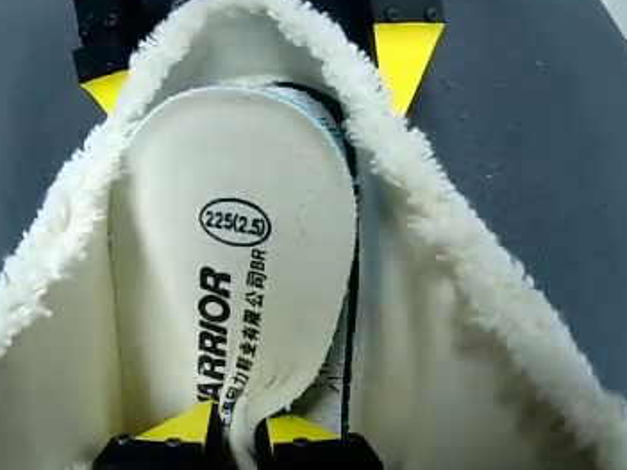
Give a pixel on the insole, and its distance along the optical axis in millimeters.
(233, 267), 82 millimetres
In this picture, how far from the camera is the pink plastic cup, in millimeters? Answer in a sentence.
No pink plastic cup in view, so I can't say.
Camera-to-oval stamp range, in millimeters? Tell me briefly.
Roughly 80 millimetres from the viewpoint.
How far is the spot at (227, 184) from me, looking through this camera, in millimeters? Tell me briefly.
The spot at (227, 184) sits about 79 millimetres away.
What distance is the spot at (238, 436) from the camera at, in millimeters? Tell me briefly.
Estimated at 83 millimetres.
